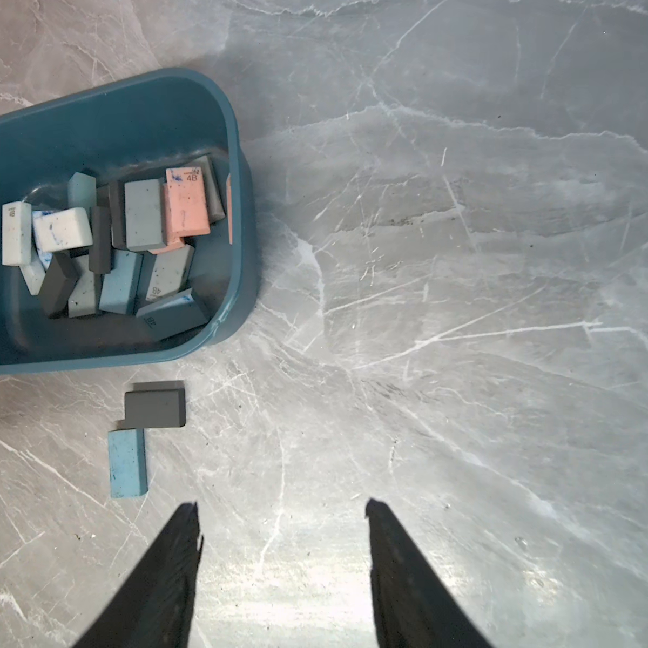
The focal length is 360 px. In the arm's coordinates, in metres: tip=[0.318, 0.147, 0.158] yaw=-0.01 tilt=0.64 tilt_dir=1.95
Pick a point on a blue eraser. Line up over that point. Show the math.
Blue eraser: pixel (127, 457)
Where the gripper would land: (346, 430)
Error right in the picture ≈ -0.155 m
Error up in the picture ≈ -0.025 m
Picture right, in the arm's axes = (cos(yaw), sin(yaw)) = (cos(-0.01), sin(-0.01)) = (1.000, -0.010)
Picture up, in the arm's axes = (-sin(yaw), cos(yaw)) = (0.010, 1.000)
Move = error right × picture right + error up × picture up = -0.155 × (1.000, -0.010) + (-0.025) × (0.010, 1.000) = (-0.155, -0.023) m
Target = tip + move = (0.318, 0.147) + (-0.155, -0.023) = (0.163, 0.124) m
Length of the move = √((-0.155)² + (-0.023)²) = 0.157 m
Lined up before the move (within 0.02 m)? 0.157 ≥ 0.02, so no
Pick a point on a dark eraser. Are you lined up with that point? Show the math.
Dark eraser: pixel (62, 273)
Where the gripper would land: (346, 430)
Error right in the picture ≈ -0.203 m
Error up in the picture ≈ 0.099 m
Picture right, in the arm's axes = (cos(yaw), sin(yaw)) = (cos(-0.01), sin(-0.01)) = (1.000, -0.010)
Picture up, in the arm's axes = (-sin(yaw), cos(yaw)) = (0.010, 1.000)
Move = error right × picture right + error up × picture up = -0.203 × (1.000, -0.010) + 0.099 × (0.010, 1.000) = (-0.202, 0.101) m
Target = tip + move = (0.318, 0.147) + (-0.202, 0.101) = (0.116, 0.248) m
Length of the move = √((-0.202)² + 0.101²) = 0.226 m
Lined up (within 0.02 m)? 0.226 ≥ 0.02, so no
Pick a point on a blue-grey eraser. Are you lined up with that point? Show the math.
Blue-grey eraser: pixel (170, 316)
Where the gripper would land: (346, 430)
Error right in the picture ≈ -0.118 m
Error up in the picture ≈ 0.069 m
Picture right, in the arm's axes = (cos(yaw), sin(yaw)) = (cos(-0.01), sin(-0.01)) = (1.000, -0.010)
Picture up, in the arm's axes = (-sin(yaw), cos(yaw)) = (0.010, 1.000)
Move = error right × picture right + error up × picture up = -0.118 × (1.000, -0.010) + 0.069 × (0.010, 1.000) = (-0.117, 0.070) m
Target = tip + move = (0.318, 0.147) + (-0.117, 0.070) = (0.201, 0.217) m
Length of the move = √((-0.117)² + 0.070²) = 0.136 m
Lined up (within 0.02 m)? 0.136 ≥ 0.02, so no
